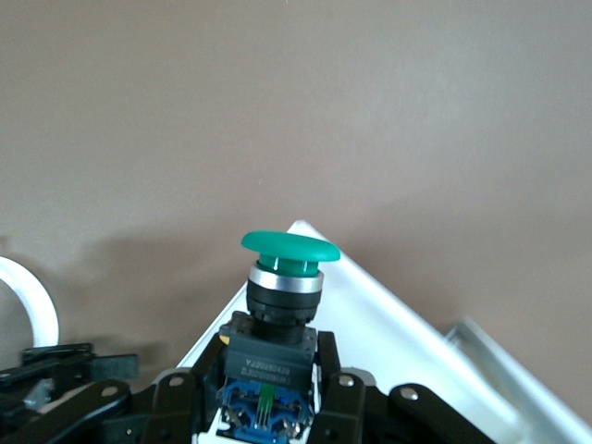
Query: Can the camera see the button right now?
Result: yes
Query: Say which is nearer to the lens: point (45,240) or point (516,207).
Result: point (516,207)
